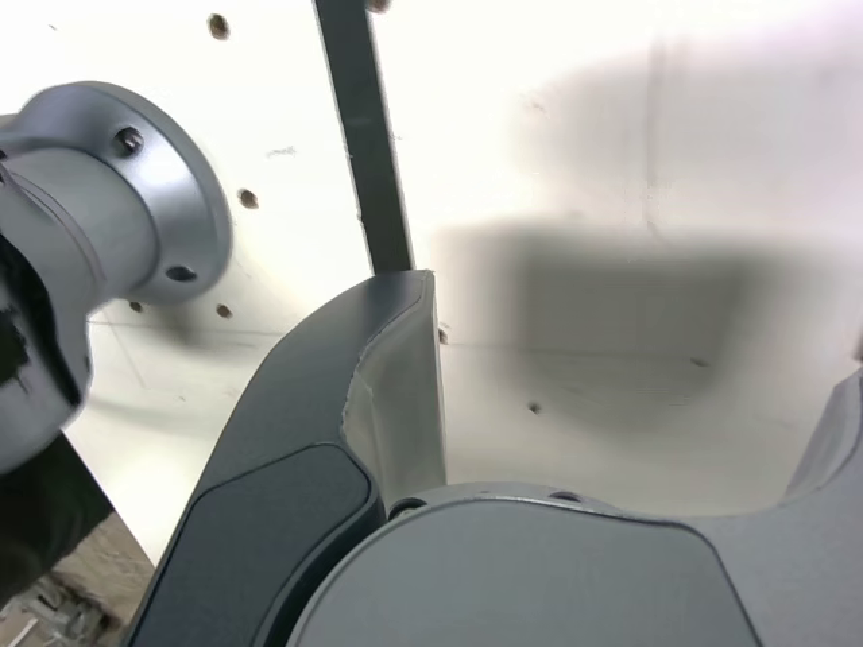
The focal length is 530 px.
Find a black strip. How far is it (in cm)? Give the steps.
Position in the image: (364, 115)
Edges: (345, 138), (389, 129)
Span in the image = √((389 - 345)² + (138 - 129)²) = 45 px
True span ≈ 1.8 cm
Distance = focal length × true span / span in the image = 530 × 1.8 / 45 = 21.2 cm
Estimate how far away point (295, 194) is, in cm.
22.4
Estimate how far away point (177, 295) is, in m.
0.26
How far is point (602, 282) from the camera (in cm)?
20.7
